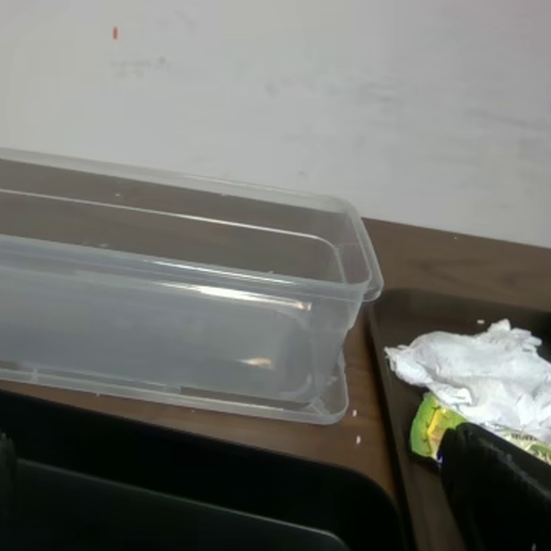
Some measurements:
(1) Looking at the image, is the tub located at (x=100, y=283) situated on the gripper's left or right?
Solution: Left
(2) Could you estimate how far the tub is from the camera? Answer in cm. Roughly is fine.
Solution: 29 centimeters
